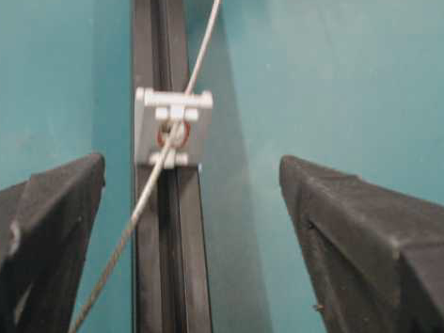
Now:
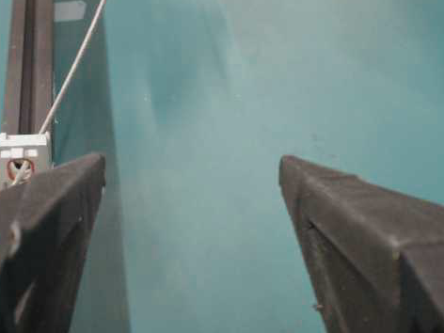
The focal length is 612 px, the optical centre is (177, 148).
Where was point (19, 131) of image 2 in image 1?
[155, 87]
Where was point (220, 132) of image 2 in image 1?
[357, 108]
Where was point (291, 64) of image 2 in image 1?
[428, 38]
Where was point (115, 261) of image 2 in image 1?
[250, 248]
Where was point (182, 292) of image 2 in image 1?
hidden
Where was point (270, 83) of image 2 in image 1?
[407, 57]
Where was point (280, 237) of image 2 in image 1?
hidden
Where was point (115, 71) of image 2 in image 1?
[234, 32]
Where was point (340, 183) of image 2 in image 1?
on the gripper
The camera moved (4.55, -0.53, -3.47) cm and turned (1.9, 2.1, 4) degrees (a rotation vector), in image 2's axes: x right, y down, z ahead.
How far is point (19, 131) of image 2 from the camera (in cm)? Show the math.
Same point in image 1: (155, 87)
Lens distortion: small
With the camera's turn undone = (155, 87) rotated by (-1.9, -2.1, -4) degrees = (129, 110)
Parallax in x = 129 - 19 = 110 px
Pixels from centre = 129 - 177 = -48 px
Depth = (focal length * move right - pixels from centre * move ahead) / parallax = (612 * 4.55 - (-48) * (-3.47)) / 110 = (2784.6 - 166.56) / 110 = 2618.04 / 110 = 23.8 cm
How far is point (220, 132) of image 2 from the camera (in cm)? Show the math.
Same point in image 1: (357, 108)
Lens distortion: small
With the camera's turn undone = (357, 108) rotated by (-1.9, -2.1, -4) degrees = (330, 117)
Parallax in x = 330 - 220 = 110 px
Pixels from centre = 330 - 177 = 153 px
Depth = (focal length * move right - pixels from centre * move ahead) / parallax = (612 * 4.55 - 153 * (-3.47)) / 110 = (2784.6 - (-530.91)) / 110 = 3315.51 / 110 = 30.1 cm
